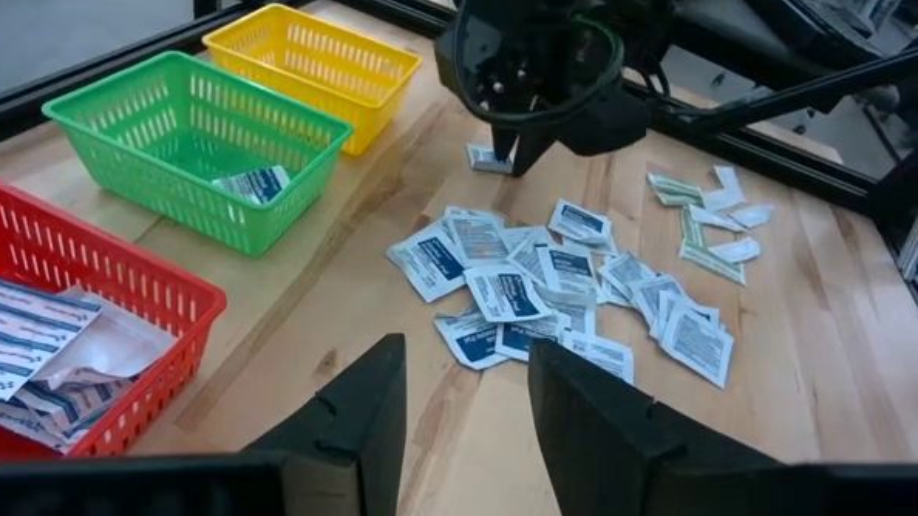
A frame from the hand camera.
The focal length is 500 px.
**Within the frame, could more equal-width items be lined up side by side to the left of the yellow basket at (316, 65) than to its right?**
no

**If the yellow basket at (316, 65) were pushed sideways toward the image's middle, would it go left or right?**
right

